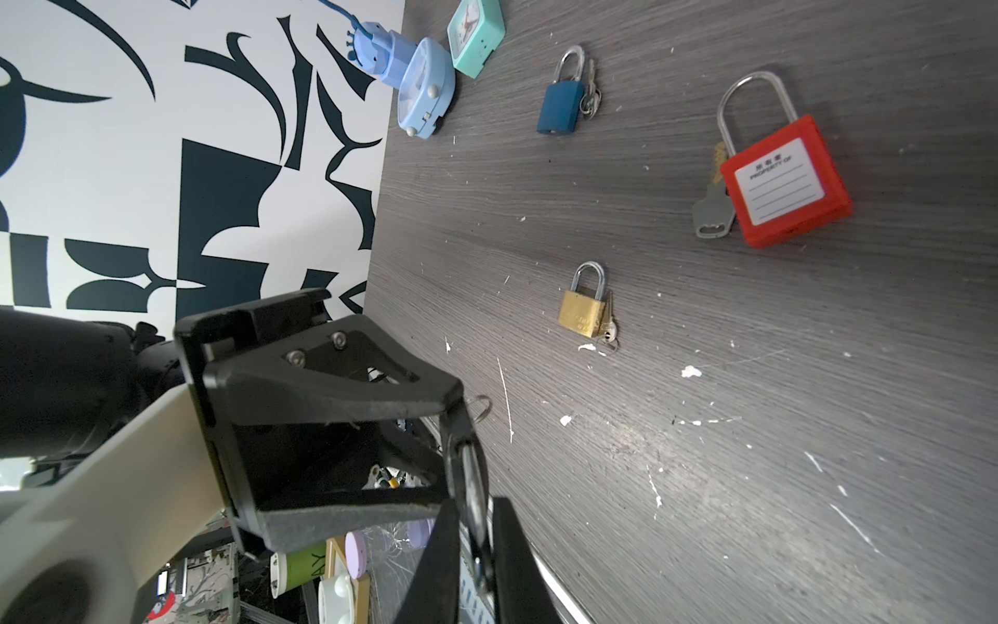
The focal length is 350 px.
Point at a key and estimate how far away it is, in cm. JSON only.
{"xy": [715, 209], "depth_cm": 20.5}
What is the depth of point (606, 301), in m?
0.262
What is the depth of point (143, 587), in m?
0.105
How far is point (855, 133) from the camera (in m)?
0.163
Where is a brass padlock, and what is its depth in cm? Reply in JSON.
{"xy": [587, 317], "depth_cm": 26.5}
